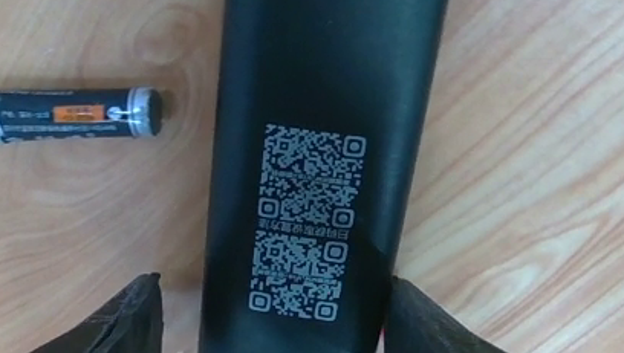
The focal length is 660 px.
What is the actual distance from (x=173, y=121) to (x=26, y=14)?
1.41 inches

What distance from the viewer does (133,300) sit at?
0.402 ft

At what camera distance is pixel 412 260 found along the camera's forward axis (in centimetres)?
14.8

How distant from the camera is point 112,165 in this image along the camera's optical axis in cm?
14.2

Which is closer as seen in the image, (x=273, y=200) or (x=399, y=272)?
(x=273, y=200)

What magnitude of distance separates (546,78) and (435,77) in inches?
0.85

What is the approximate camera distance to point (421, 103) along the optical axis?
12.3 centimetres

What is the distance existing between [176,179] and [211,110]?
18 millimetres

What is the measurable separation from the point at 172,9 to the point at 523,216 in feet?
0.28

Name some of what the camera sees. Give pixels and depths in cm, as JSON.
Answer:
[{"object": "black remote", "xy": [314, 145], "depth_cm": 12.2}]

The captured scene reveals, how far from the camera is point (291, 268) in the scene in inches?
5.13

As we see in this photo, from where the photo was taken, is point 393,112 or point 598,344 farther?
point 598,344

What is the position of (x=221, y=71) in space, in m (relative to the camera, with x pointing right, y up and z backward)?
(-0.017, 0.019, -0.121)

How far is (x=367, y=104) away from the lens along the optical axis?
11.9 centimetres

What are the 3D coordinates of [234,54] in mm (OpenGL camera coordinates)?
(-14, 21, -117)

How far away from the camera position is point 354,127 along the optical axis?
12.0 centimetres

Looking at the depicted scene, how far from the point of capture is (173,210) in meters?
0.14
